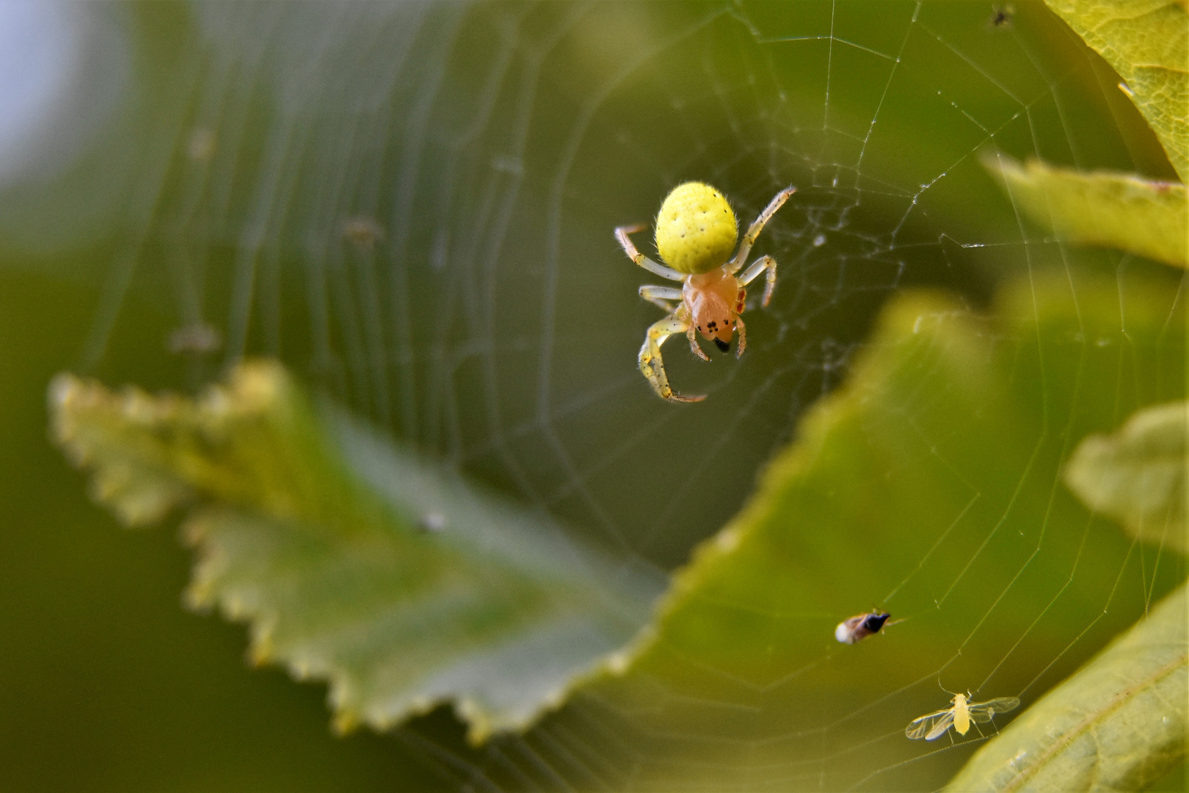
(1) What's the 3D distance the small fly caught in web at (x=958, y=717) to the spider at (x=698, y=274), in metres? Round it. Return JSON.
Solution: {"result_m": 0.02}
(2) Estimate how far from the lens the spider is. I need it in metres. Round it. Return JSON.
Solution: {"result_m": 0.05}
